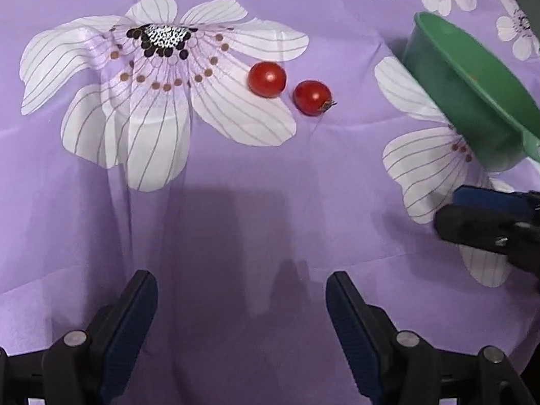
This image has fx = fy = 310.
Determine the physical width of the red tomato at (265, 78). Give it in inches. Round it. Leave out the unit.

1

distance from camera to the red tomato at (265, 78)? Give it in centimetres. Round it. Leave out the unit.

22

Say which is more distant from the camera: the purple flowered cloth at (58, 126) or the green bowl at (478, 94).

green bowl

